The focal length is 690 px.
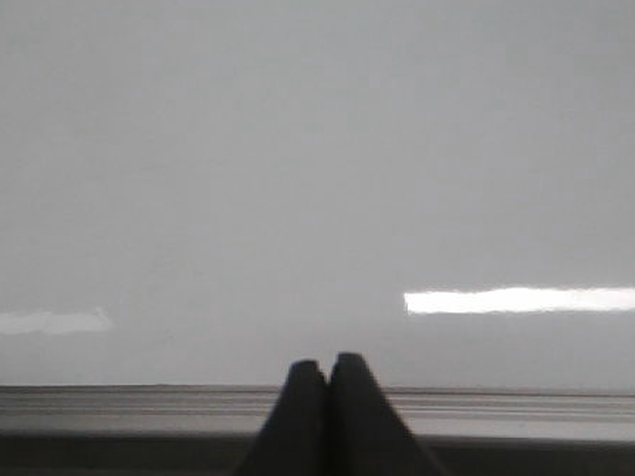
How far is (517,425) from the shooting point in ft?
0.81

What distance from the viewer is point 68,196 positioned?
0.973 feet

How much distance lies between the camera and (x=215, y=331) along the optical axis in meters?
0.28

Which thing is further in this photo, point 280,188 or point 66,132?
point 66,132

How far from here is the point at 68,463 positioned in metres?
0.30

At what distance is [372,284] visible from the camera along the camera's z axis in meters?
0.27

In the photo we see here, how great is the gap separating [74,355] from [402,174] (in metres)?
0.15

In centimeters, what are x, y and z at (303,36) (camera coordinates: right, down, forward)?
(-0.6, -8.0, 27.3)

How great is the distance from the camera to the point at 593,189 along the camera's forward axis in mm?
247

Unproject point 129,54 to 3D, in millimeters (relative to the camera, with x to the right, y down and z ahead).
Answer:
(-78, -77, 292)

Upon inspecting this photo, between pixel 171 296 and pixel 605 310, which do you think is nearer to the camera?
pixel 605 310

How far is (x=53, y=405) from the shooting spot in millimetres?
292

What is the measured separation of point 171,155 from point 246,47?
5.4cm

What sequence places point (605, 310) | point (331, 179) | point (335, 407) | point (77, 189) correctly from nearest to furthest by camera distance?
1. point (335, 407)
2. point (605, 310)
3. point (331, 179)
4. point (77, 189)

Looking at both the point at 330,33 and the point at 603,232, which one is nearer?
the point at 603,232

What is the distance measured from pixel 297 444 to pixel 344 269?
0.597ft

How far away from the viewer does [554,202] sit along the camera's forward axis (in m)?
0.25

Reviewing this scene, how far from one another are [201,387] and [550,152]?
16.2 cm

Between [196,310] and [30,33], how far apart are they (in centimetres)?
14.2

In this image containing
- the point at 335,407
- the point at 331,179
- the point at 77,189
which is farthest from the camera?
the point at 77,189

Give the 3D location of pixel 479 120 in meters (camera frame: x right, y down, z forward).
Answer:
(0.060, -0.044, 0.256)

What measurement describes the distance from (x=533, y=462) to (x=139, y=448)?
0.499 feet

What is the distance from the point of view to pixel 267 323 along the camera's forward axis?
274mm
